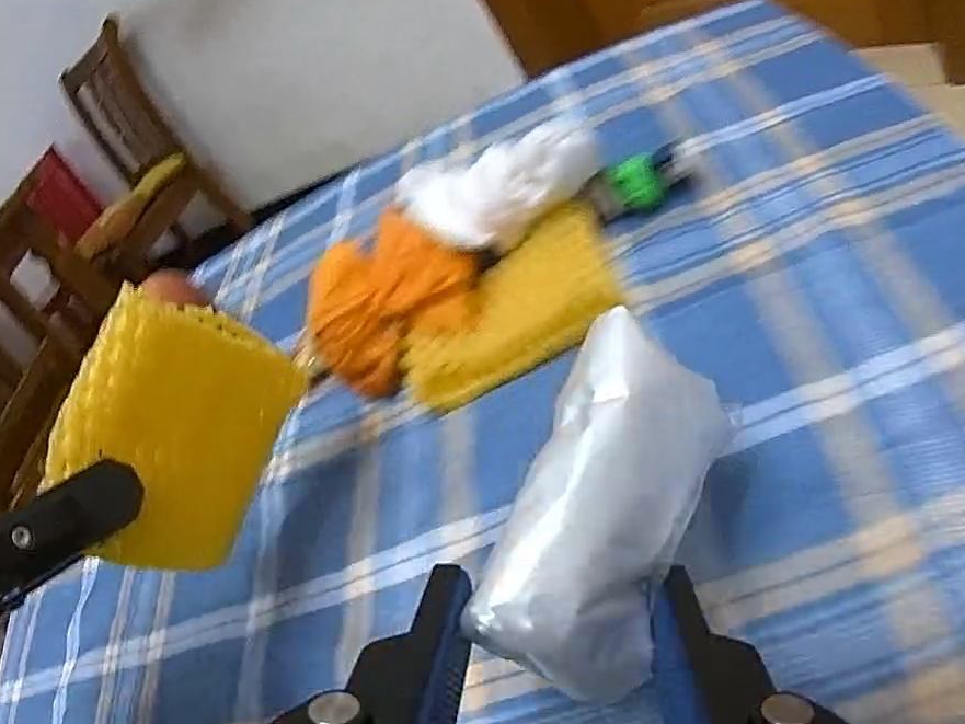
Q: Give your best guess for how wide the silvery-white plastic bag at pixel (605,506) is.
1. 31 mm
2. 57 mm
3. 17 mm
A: 1. 31 mm
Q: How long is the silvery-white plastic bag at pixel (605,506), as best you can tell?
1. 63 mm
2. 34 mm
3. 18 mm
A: 1. 63 mm
